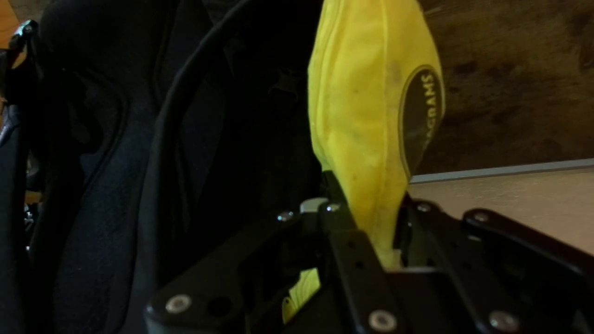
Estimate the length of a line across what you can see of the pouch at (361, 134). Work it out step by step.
Physical size ≈ 4.8 cm
Endpoints: (311, 134), (434, 134)
Size in pixels = 434 − 311 = 123 px
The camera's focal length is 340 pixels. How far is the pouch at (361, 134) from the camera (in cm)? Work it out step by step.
Distance from the camera = focal length × physical size ÷ size in pixels = 340 × 4.8 ÷ 123 = 13.3 cm
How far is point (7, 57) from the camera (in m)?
0.374
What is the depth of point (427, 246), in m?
0.104
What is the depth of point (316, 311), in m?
0.081
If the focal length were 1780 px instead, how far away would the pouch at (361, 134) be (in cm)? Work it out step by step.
Distance from the camera = focal length × physical size ÷ size in pixels = 1780 × 4.8 ÷ 123 = 69.5 cm
